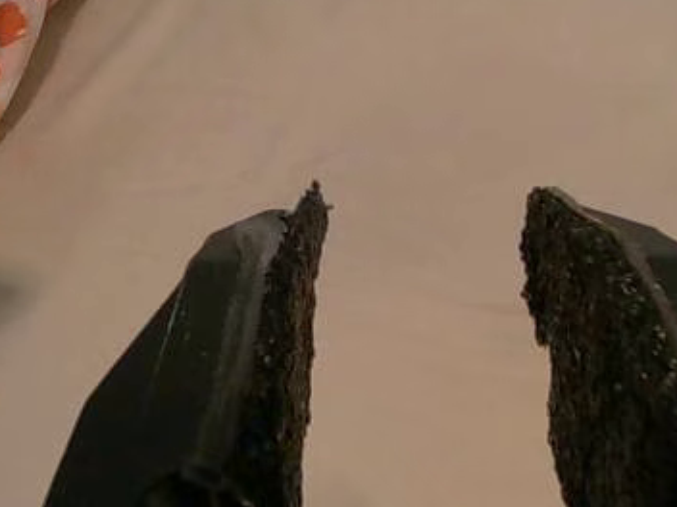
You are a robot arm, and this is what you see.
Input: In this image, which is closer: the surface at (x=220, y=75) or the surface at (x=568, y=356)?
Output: surface at (x=568, y=356)
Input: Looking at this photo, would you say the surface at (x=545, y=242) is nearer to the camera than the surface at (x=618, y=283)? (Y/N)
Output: N
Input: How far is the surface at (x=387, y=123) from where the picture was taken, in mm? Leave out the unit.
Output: 507
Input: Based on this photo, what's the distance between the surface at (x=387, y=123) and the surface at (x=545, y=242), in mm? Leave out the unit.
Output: 413
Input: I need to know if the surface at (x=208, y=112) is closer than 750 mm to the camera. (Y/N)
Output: Y
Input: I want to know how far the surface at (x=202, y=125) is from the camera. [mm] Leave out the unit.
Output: 519
